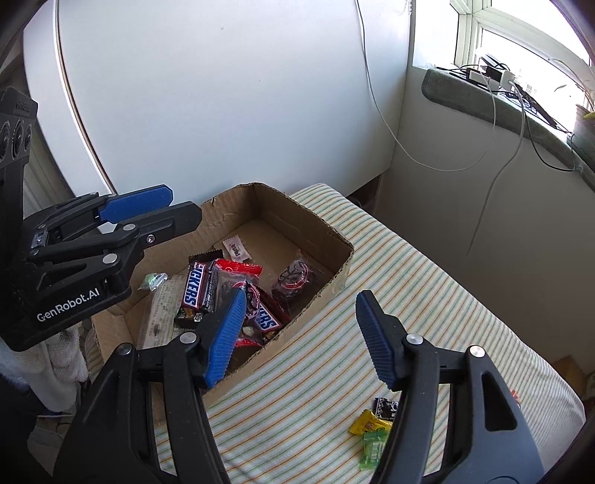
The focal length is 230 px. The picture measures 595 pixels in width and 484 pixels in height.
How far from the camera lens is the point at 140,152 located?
186 millimetres

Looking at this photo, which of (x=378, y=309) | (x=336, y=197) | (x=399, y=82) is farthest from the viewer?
(x=399, y=82)

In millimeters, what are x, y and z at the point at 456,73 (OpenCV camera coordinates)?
(429, -439, 391)

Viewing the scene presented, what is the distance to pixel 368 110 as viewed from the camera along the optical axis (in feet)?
1.32

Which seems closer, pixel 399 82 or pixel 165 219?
pixel 165 219

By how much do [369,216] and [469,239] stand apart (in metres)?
0.40

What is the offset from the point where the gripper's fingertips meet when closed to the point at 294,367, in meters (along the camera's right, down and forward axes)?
(-0.006, 0.088, 0.059)

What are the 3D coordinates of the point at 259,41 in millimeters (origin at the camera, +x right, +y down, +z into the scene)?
(-47, -224, 193)

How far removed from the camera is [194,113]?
0.674 ft

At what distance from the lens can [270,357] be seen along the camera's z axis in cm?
18.5

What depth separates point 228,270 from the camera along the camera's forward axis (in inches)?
7.58

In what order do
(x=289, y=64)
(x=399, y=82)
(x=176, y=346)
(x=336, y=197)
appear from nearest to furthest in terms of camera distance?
(x=176, y=346)
(x=289, y=64)
(x=336, y=197)
(x=399, y=82)

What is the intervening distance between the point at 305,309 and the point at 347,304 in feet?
0.27

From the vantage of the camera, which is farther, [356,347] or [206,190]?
[206,190]

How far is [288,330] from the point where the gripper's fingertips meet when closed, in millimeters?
52

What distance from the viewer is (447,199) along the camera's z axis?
1.635 ft

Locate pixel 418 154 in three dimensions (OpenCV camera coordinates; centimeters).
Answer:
(30.9, -20.7, 51.0)

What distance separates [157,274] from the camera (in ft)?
0.68

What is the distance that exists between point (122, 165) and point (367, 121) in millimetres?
435

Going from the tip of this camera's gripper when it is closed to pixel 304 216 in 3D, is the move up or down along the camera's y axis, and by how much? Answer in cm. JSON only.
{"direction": "up", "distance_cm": 5.5}

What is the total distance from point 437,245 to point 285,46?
0.62 metres

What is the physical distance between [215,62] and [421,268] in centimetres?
33.5

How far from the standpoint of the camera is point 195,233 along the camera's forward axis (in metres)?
0.26

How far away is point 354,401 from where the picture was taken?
0.16m

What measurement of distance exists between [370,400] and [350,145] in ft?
1.40

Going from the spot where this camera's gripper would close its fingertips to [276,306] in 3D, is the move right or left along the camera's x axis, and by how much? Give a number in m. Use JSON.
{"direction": "left", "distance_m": 0.022}

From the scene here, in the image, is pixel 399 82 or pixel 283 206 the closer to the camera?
pixel 283 206
